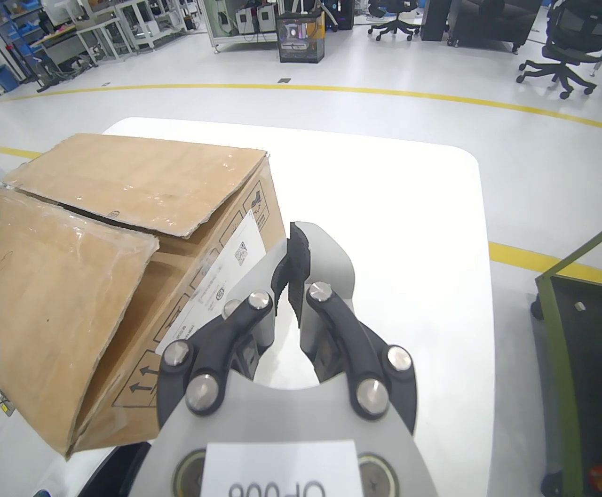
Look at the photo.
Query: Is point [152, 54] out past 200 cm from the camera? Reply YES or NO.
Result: YES
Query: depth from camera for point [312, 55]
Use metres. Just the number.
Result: 2.327
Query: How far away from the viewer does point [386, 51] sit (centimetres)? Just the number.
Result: 240.0
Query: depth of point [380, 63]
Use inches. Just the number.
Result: 87.6
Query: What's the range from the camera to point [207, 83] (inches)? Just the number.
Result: 93.7
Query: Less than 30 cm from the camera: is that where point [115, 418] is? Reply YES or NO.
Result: YES
